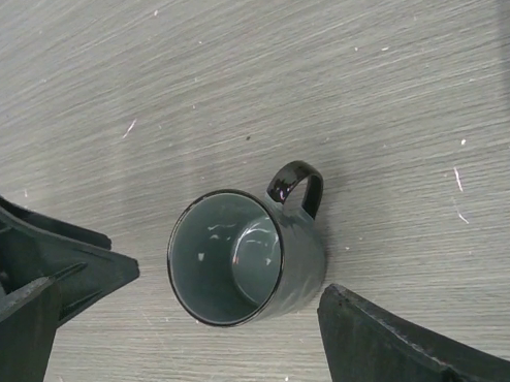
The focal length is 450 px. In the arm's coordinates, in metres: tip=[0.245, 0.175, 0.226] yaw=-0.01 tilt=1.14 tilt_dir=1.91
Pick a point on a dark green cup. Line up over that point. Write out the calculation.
Dark green cup: at (245, 247)
Going straight down, the gripper lands at: (367, 300)
Offset right in the image ≈ -0.096 m
Offset up in the image ≈ 0.046 m
Image right, in the arm's axes = (cos(yaw), sin(yaw)) = (cos(-0.01), sin(-0.01)) = (1.000, -0.010)
Image up, in the arm's axes = (-sin(yaw), cos(yaw)) = (0.010, 1.000)
Move = offset right * image right + offset up * image up = -0.096 * (1.000, -0.010) + 0.046 * (0.010, 1.000) = (-0.096, 0.047) m
Goal = tip + move = (0.245, 0.175) + (-0.096, 0.047) = (0.149, 0.222) m
Length of the move = sqrt((-0.096)^2 + 0.047^2) = 0.107 m
Lined up to begin with (within 0.02 m)? 0.107 >= 0.02, so no
